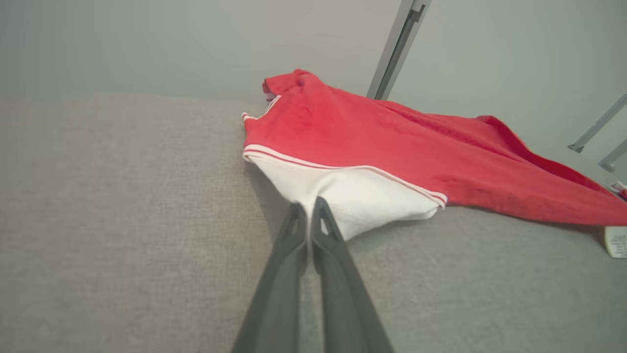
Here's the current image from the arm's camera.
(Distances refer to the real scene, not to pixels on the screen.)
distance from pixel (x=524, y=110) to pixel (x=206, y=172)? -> 102.1 cm.
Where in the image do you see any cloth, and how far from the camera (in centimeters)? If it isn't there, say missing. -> (x=391, y=142), 25.5 cm
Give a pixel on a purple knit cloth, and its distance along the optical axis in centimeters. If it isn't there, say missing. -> missing
